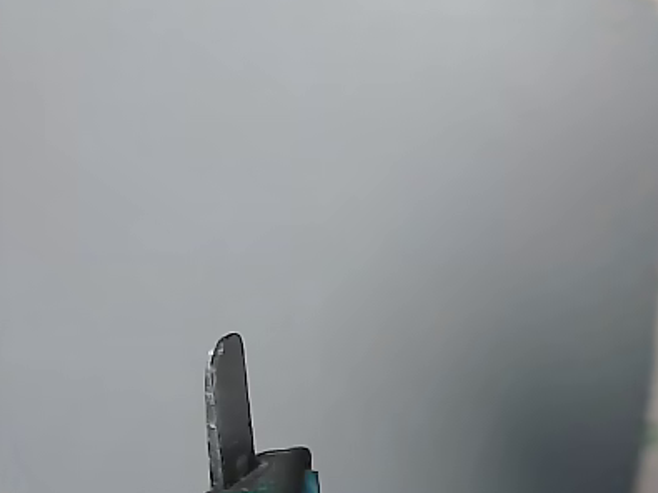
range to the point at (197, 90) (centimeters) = 16.2
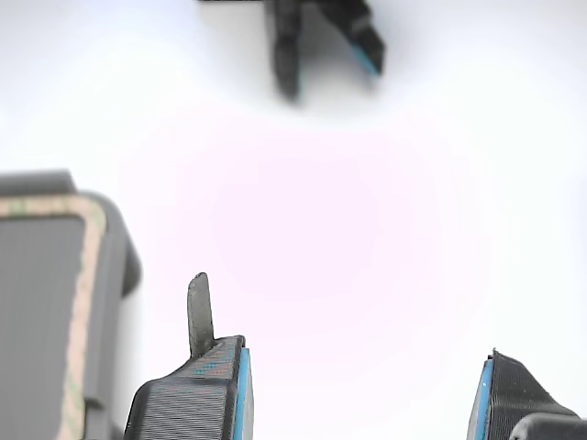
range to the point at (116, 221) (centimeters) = 32.1
